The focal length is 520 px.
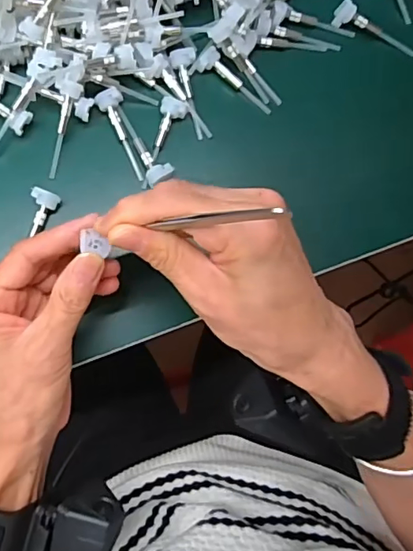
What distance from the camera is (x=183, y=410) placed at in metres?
0.580

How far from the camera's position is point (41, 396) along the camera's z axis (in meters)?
0.263

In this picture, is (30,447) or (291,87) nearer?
(30,447)

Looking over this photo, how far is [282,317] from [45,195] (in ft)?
0.588

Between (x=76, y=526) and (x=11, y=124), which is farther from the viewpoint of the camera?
(x=11, y=124)

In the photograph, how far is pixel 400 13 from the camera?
0.396 metres

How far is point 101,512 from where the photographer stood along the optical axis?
286mm

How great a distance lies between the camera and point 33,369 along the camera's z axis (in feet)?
0.844

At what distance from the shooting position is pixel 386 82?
395mm

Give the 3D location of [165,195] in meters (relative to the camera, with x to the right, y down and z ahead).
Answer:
(-0.019, -0.037, 0.231)

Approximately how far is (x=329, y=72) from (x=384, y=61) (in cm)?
4.5

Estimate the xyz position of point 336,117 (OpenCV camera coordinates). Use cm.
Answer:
(9.6, -11.9, 38.8)

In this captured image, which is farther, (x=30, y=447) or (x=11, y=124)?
(x=11, y=124)

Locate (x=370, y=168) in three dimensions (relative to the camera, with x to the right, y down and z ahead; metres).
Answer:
(0.119, -0.081, 0.391)

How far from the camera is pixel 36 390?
0.856ft

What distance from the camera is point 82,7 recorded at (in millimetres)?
328

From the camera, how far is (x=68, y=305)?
0.269 m

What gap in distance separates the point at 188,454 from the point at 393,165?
28.9cm

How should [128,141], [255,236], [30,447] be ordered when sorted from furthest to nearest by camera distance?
[128,141] > [30,447] > [255,236]

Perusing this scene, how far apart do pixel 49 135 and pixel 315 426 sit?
25.1cm

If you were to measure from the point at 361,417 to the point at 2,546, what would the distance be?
0.654ft

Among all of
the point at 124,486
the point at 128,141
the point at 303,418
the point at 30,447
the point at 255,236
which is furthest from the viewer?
the point at 124,486

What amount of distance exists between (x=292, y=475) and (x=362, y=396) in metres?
0.186
